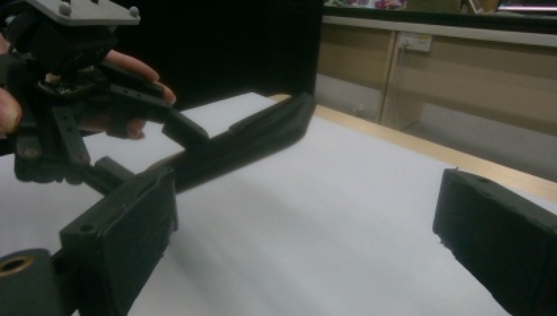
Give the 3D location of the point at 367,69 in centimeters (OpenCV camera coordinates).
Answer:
(54.4, -54.6, 175.2)

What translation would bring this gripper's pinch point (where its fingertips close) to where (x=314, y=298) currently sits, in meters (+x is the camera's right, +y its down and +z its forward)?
(0.019, 0.103, 0.110)

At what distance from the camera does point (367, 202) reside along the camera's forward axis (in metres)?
0.326

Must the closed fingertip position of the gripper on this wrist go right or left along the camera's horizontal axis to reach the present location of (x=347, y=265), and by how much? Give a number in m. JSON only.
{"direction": "right", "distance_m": 0.051}

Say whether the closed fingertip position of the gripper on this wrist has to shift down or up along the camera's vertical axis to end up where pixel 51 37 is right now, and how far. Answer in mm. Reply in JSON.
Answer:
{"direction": "up", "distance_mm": 77}

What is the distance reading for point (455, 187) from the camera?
0.084 m

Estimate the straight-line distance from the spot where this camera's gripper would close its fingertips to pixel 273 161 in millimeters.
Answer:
290

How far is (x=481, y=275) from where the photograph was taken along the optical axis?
3.00 inches

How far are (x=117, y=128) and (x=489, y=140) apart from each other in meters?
2.239

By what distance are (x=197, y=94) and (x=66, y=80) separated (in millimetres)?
1183

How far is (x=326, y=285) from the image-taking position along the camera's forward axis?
0.763 feet

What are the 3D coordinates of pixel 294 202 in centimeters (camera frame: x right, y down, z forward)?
(1.9, 5.0, 32.6)

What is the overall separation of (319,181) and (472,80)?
1.425 metres

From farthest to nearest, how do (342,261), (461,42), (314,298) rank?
(461,42), (342,261), (314,298)

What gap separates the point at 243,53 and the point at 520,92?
1315 mm

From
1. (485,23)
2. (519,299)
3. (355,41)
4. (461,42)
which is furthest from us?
(355,41)

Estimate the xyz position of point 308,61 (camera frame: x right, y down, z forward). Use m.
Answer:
(0.151, -0.497, 1.466)

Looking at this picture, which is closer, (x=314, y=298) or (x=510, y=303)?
(x=510, y=303)

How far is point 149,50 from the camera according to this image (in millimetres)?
1070

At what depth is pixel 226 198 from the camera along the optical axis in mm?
332

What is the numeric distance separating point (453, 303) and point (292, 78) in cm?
147.3

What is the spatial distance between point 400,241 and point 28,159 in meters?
0.289

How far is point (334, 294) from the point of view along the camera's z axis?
0.226m

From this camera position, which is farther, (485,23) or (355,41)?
(355,41)

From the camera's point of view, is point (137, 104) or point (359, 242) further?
point (359, 242)

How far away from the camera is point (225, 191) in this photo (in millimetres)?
342

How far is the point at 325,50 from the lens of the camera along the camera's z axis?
6.321ft
